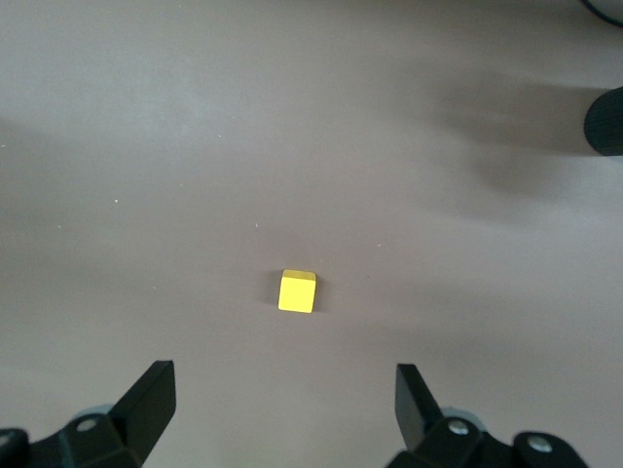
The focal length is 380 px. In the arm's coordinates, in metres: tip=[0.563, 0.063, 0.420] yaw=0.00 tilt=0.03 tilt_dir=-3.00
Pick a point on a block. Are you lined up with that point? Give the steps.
Block: at (297, 292)
Going straight down, the gripper lands at: (312, 241)
Gap right in the picture ~ -0.021 m
Gap up in the picture ~ -0.068 m
Picture right, in the arm's axes = (cos(yaw), sin(yaw)) = (cos(0.00), sin(0.00)) = (1.000, 0.000)
Picture up, in the arm's axes = (-sin(yaw), cos(yaw)) = (0.000, 1.000)
Move = gap right * picture right + gap up * picture up = -0.021 * (1.000, 0.000) + (-0.068) * (0.000, 1.000) = (-0.021, -0.068) m
Target = tip + move = (0.563, 0.063) + (-0.021, -0.068) = (0.542, -0.005) m
Distance to move = sqrt((-0.021)**2 + (-0.068)**2) = 0.071 m
Lined up (within 0.02 m)? 0.071 >= 0.02, so no
